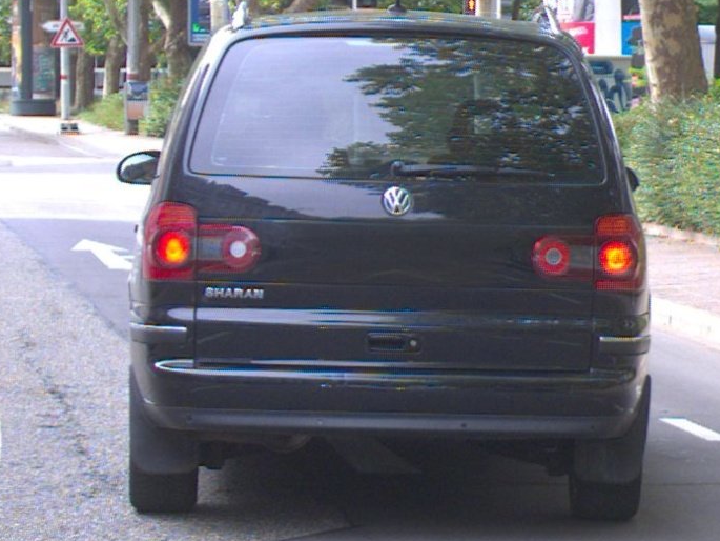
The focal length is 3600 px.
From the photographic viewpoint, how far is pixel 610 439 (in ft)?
37.7

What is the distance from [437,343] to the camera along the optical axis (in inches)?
446

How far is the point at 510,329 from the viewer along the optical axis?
11.4m

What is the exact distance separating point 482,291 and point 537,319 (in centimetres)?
20

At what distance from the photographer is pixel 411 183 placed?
11456mm

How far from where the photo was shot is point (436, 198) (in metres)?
11.4

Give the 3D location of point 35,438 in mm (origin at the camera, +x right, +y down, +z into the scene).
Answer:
(-1336, 686, 14936)

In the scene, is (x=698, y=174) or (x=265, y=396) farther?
(x=698, y=174)

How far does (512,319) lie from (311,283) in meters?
0.65

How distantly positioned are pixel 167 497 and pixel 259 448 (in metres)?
0.59

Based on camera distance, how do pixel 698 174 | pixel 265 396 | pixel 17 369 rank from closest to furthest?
pixel 265 396
pixel 17 369
pixel 698 174

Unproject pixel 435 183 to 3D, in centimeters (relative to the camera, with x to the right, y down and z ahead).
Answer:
(24, -27, 1139)

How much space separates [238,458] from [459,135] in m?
1.41

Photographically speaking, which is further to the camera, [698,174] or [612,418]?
[698,174]

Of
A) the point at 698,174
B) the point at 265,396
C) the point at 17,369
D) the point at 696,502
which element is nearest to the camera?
the point at 265,396

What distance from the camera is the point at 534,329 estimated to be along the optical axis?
1143 cm

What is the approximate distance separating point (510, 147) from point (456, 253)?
38cm

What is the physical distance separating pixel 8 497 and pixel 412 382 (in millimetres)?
2216

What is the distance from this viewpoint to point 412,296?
37.3 feet

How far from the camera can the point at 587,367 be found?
1134 centimetres

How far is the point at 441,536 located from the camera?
12.0m

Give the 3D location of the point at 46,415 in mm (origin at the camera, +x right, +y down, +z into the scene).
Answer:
(-1382, 634, 16032)
